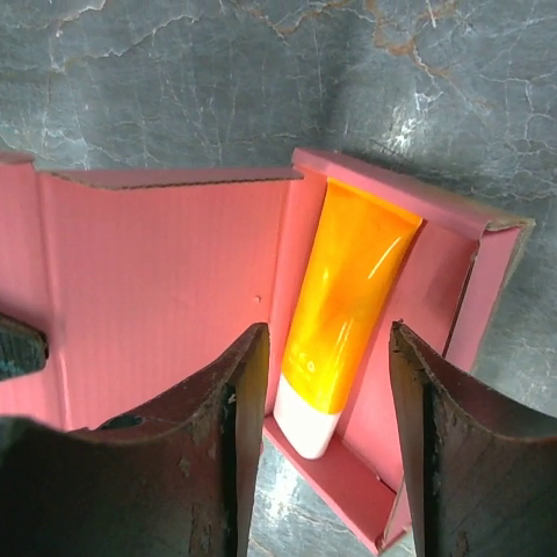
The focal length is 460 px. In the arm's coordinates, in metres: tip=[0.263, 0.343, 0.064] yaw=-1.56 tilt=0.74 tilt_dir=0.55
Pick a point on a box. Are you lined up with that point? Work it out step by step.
Box: pixel (143, 269)
Spot straight below the gripper: (348, 319)
Offset right in the image ≈ -0.048 m
Offset up in the image ≈ 0.024 m
Image right, in the arm's axes = (cos(yaw), sin(yaw)) = (cos(-1.56), sin(-1.56)) = (0.011, -1.000)
Image up, in the arm's axes = (-sin(yaw), cos(yaw)) = (1.000, 0.011)
Move = offset right · image right + offset up · image up = -0.048 · (0.011, -1.000) + 0.024 · (1.000, 0.011) = (0.023, 0.048) m
New position = tip + move = (0.263, 0.343) + (0.023, 0.048) = (0.286, 0.391) m
Length of the move = √(0.023² + 0.048²) = 0.053 m
Lined up (within 0.02 m)? 0.053 ≥ 0.02, so no
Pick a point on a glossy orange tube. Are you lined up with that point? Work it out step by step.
Glossy orange tube: pixel (364, 234)
Spot straight below the gripper: (348, 319)
Offset right in the image ≈ 0.006 m
Offset up in the image ≈ 0.031 m
Image right, in the arm's axes = (cos(yaw), sin(yaw)) = (cos(-1.56), sin(-1.56)) = (0.011, -1.000)
Image up, in the arm's axes = (-sin(yaw), cos(yaw)) = (1.000, 0.011)
Move = offset right · image right + offset up · image up = 0.006 · (0.011, -1.000) + 0.031 · (1.000, 0.011) = (0.031, -0.006) m
New position = tip + move = (0.263, 0.343) + (0.031, -0.006) = (0.294, 0.337) m
Length of the move = √(0.031² + (-0.006)²) = 0.032 m
Lined up (within 0.02 m)? 0.032 ≥ 0.02, so no
